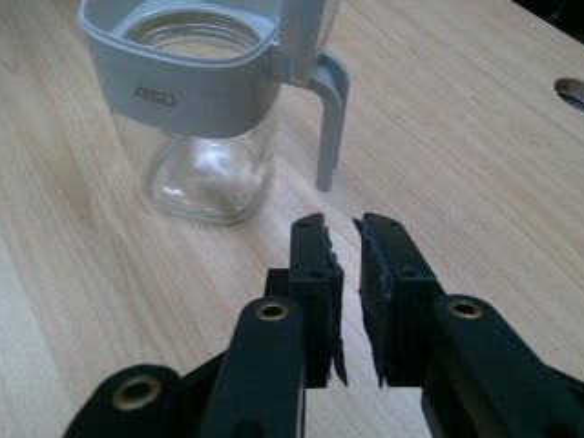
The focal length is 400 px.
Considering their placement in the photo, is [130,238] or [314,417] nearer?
[314,417]

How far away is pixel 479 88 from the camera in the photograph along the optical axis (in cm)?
32.9

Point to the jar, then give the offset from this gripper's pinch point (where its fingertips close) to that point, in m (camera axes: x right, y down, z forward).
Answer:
(198, 117), offset (-0.051, -0.046, 0.046)

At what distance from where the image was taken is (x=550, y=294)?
0.222m

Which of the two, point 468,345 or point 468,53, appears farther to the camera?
point 468,53

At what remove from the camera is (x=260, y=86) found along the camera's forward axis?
0.157 meters

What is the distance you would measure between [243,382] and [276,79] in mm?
132

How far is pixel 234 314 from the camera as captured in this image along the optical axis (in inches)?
7.78

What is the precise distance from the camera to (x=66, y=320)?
0.189m

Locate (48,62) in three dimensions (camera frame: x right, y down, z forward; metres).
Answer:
(-0.175, -0.113, 0.292)

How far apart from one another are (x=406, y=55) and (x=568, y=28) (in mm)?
1834

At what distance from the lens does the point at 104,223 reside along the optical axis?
0.724 feet

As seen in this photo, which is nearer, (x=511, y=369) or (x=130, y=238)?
(x=511, y=369)

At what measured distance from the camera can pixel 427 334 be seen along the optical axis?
0.070 metres

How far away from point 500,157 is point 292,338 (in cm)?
27.4

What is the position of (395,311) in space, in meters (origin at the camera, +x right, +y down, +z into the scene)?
(0.019, 0.017, 0.074)

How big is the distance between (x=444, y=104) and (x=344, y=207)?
14.1 centimetres

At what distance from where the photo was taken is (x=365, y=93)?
0.308m
